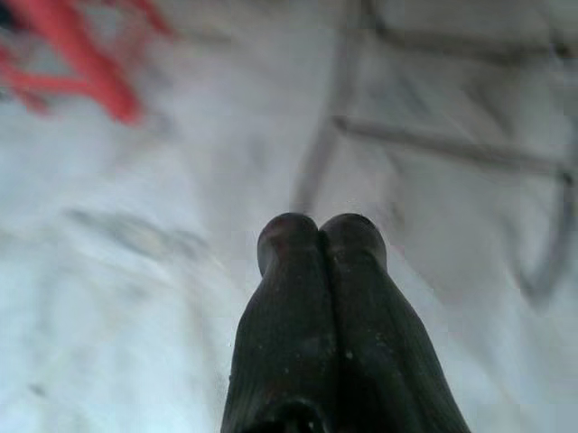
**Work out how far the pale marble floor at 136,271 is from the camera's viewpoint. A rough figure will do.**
76 centimeters

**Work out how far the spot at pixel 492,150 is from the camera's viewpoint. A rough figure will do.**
78 centimeters

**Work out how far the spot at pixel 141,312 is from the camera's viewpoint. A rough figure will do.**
73 centimeters

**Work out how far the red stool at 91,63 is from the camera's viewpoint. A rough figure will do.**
77 centimeters

